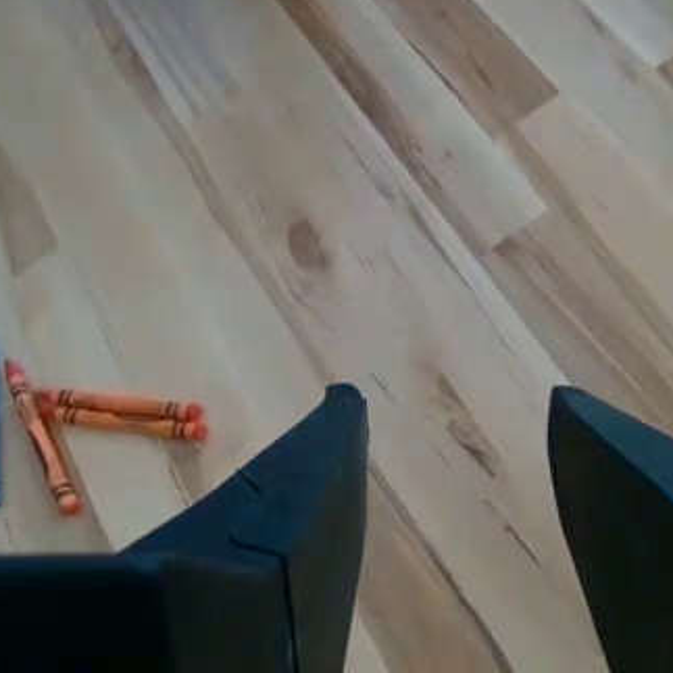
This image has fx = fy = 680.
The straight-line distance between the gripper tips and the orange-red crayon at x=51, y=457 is 29.5 centimeters.
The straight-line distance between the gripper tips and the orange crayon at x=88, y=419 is 28.4 centimeters.
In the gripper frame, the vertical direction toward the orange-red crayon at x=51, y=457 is down.
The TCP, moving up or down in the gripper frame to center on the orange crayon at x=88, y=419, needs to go 11.9 centimeters down.
